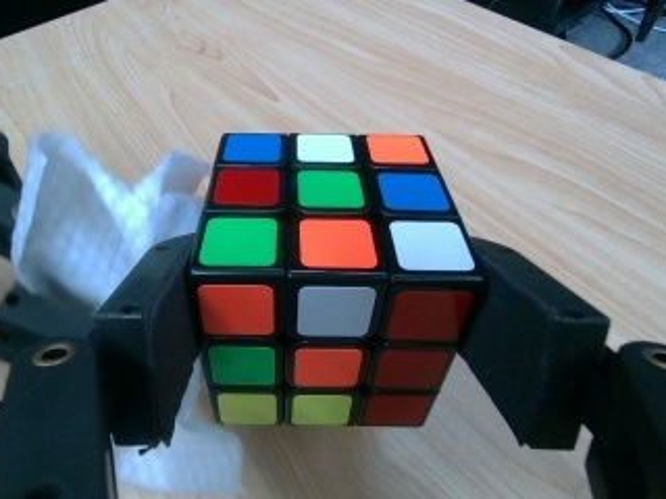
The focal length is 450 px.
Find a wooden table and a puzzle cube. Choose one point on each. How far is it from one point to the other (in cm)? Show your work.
Wooden table: pixel (573, 136), depth ≈ 26.0 cm
Puzzle cube: pixel (331, 273), depth ≈ 7.5 cm
Difference across the image ≈ 17.5 cm
Depth difference = 26.0 − 7.5 = 18.5 cm
Distance = √(difference across the image² + depth difference²) = √(17.5² + 18.5²) = 25.5 cm
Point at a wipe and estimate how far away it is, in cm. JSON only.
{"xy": [92, 219], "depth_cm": 10.5}
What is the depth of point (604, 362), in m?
0.064
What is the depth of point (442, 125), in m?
0.274
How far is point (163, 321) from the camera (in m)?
0.065
